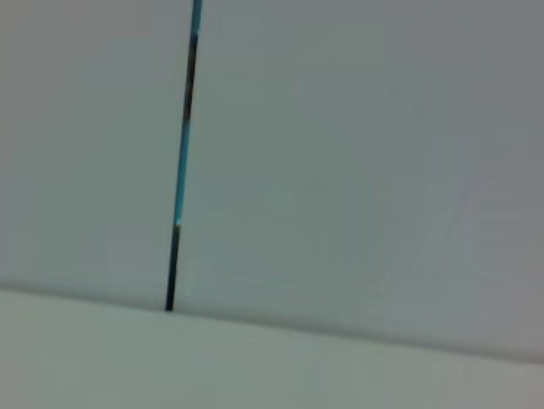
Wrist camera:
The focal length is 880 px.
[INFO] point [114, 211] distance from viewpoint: 40.8 centimeters
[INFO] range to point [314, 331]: 44.4 centimeters
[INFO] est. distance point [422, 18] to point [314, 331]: 16.4 centimeters
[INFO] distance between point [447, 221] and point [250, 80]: 11.1 centimeters
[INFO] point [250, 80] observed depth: 37.4 centimeters
